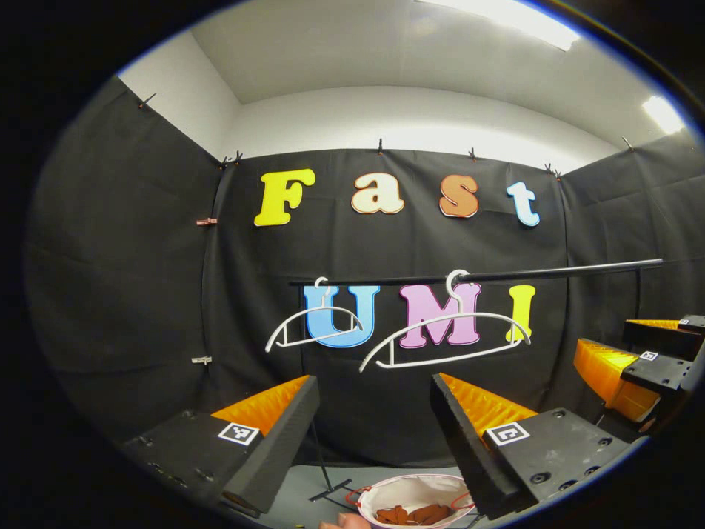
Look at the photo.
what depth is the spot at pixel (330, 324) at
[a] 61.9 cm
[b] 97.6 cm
[b] 97.6 cm
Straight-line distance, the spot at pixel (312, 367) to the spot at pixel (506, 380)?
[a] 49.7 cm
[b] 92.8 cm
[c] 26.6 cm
[b] 92.8 cm
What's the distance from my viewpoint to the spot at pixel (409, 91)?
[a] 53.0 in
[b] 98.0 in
[a] 53.0 in
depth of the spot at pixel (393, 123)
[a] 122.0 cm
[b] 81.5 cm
[a] 122.0 cm
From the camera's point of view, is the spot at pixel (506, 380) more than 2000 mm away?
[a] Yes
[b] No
[b] No
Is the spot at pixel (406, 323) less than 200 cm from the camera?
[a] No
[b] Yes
[b] Yes
